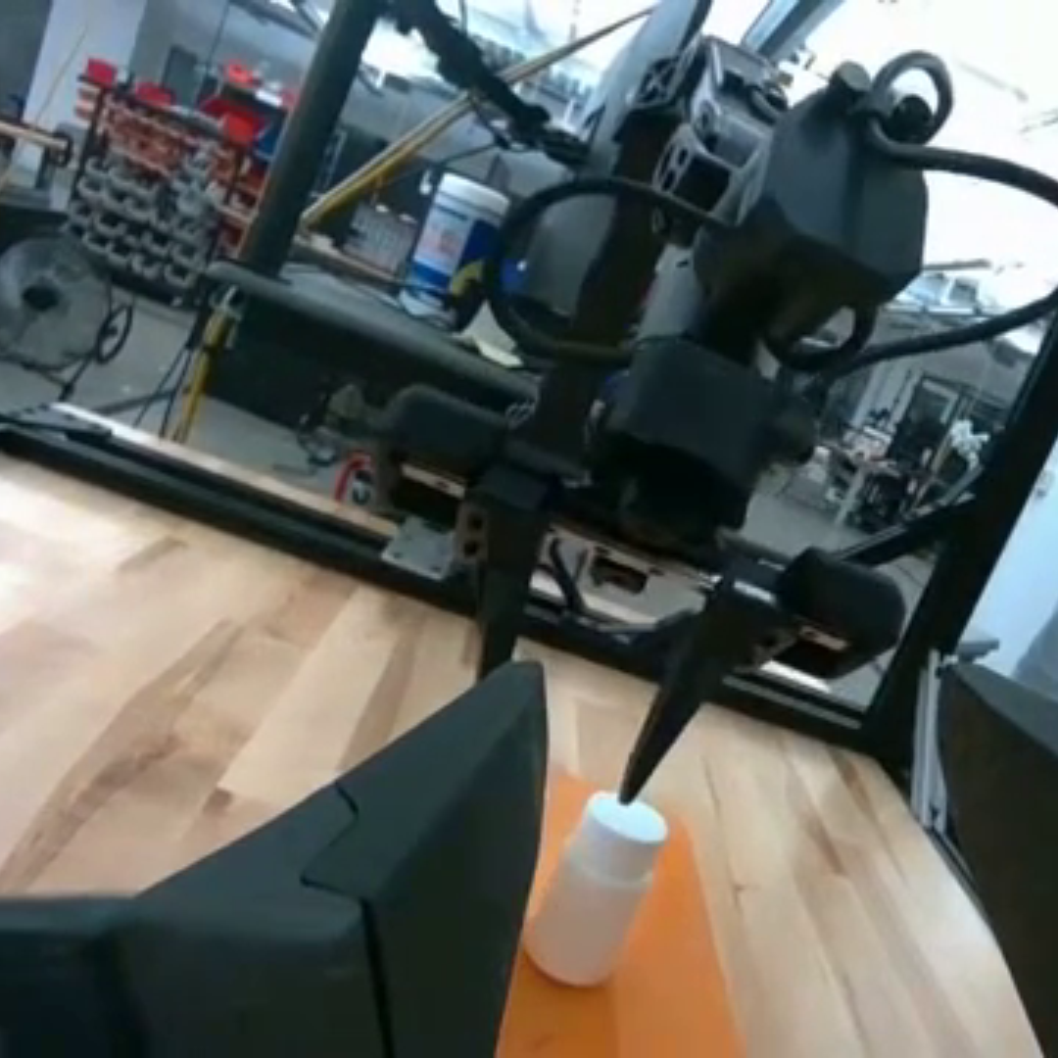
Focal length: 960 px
[request] Is the bottle over 0.02 m across? Answer yes or no.
[reply] Yes
[request] Looking through the camera, how would the round cap @ [615, 841] have to move, left/right, up/down and forward/back, to end up at the bottle @ [577, 930]? Measure in meters.
[reply] 0.016 m left, 0.037 m down, 0.002 m forward
